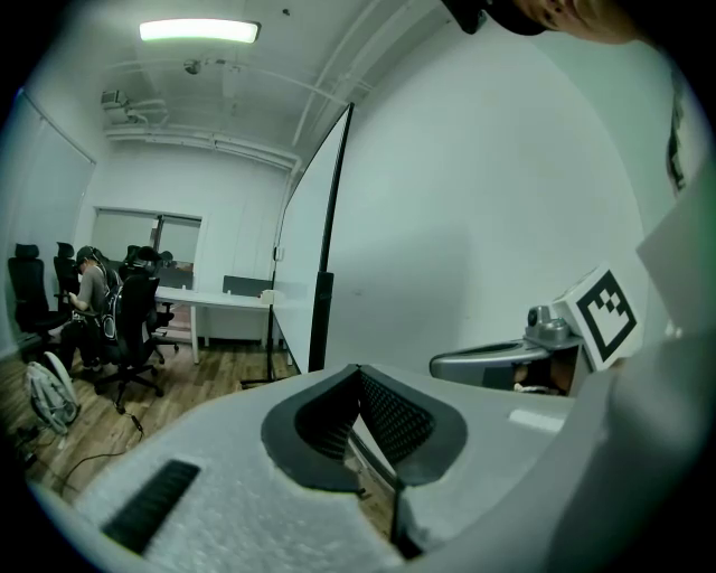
the surface at 398,172 camera distance (centimetres)	94.2
Distance (the whiteboard at 304,269, the surface at 241,166) (centimetres)	291.8
camera range to the surface at 369,191 (centimetres)	120.2
the whiteboard at 304,269 range from camera (centimetres)	50.5
the surface at 313,185 depth value (centimetres)	57.1
shallower of the surface at 241,356 and the surface at 410,325	surface at 410,325
